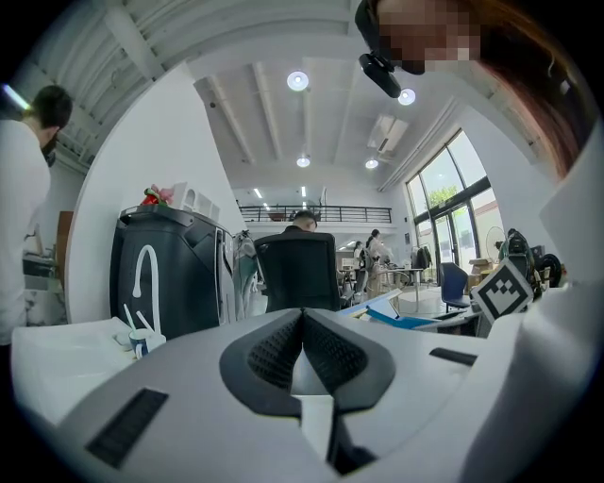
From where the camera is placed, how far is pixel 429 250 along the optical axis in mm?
4551

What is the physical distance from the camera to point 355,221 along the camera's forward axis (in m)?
6.597

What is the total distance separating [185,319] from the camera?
52.6cm

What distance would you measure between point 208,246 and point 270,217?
644.3 cm

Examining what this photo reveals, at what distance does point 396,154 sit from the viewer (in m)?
5.210

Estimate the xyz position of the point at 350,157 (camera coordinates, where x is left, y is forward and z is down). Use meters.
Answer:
(-2.483, 6.330, -4.107)

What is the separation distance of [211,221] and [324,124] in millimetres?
6410

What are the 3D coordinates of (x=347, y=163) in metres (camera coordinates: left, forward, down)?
(-2.464, 6.777, -3.975)

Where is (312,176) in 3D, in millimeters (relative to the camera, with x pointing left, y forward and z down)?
(-612, 6790, -3135)

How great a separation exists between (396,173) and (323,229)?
435.3cm

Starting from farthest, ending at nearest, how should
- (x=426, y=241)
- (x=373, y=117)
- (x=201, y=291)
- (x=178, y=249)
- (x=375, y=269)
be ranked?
(x=426, y=241) > (x=373, y=117) > (x=375, y=269) > (x=201, y=291) > (x=178, y=249)

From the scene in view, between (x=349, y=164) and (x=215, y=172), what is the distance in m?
6.509

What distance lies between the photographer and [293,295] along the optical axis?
2.633 feet

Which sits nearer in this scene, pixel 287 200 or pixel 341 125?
pixel 341 125

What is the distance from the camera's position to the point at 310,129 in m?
5.191

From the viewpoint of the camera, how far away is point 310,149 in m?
6.227

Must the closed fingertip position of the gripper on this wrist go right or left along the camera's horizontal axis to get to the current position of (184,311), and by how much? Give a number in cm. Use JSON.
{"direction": "left", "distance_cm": 56.5}

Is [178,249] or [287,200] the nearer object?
[178,249]

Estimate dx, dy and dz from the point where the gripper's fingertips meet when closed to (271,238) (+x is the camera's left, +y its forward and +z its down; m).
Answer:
(0.163, 0.640, -0.061)

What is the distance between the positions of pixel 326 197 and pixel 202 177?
17.885ft

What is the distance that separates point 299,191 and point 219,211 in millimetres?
4987

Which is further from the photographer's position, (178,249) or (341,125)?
(341,125)

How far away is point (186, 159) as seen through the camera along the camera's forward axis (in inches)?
72.27

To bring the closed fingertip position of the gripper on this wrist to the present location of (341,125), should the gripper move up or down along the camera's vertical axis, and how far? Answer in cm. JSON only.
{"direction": "up", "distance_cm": 476.5}

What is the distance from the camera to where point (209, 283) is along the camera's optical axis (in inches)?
28.38

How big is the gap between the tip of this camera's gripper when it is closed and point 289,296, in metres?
0.766

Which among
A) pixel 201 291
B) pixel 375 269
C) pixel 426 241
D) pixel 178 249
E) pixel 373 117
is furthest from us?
pixel 426 241
